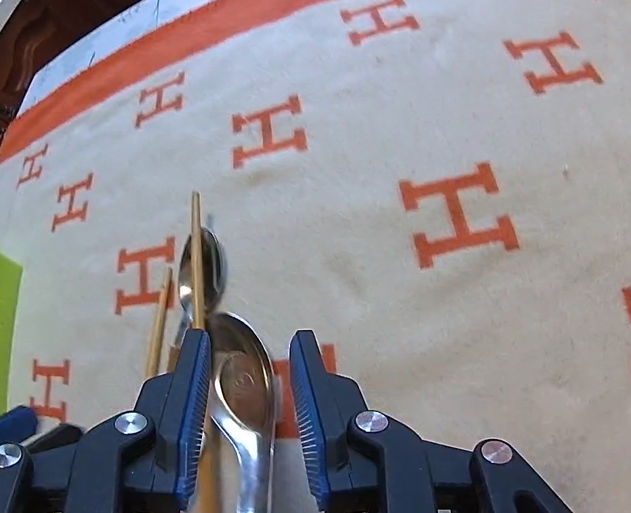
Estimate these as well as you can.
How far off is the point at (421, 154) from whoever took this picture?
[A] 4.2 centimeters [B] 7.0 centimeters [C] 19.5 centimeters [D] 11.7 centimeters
C
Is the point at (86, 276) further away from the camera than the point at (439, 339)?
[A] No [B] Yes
B
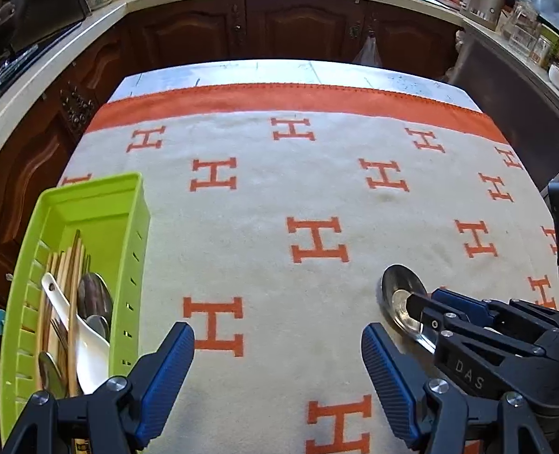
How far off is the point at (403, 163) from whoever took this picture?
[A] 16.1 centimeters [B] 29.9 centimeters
B
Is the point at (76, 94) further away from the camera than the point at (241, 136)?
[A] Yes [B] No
A
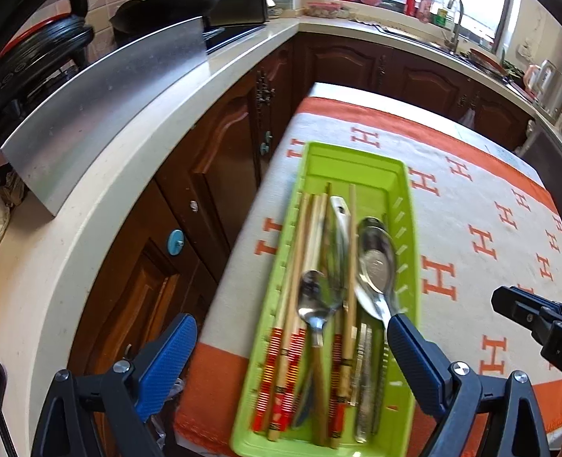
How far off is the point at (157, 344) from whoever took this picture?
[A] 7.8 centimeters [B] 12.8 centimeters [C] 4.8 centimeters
A
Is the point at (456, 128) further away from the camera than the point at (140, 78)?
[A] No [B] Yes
B
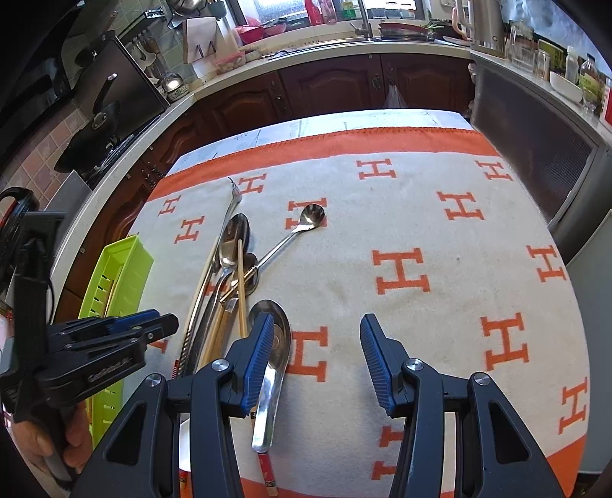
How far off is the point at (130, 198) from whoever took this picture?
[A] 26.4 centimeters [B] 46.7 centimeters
B
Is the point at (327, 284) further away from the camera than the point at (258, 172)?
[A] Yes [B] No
B
